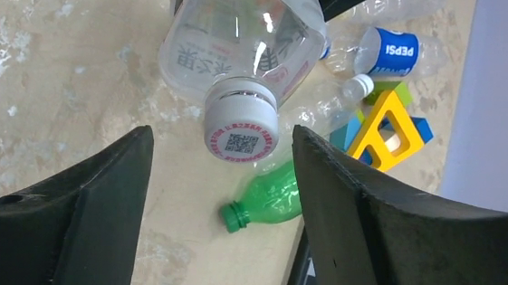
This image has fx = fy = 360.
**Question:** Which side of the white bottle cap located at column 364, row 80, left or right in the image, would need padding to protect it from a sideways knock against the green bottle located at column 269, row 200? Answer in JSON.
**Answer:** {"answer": "left"}

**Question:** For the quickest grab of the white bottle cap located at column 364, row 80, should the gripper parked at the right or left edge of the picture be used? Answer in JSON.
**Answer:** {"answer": "right"}

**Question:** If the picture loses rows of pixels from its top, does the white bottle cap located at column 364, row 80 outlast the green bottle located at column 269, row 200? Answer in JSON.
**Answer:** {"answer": "no"}

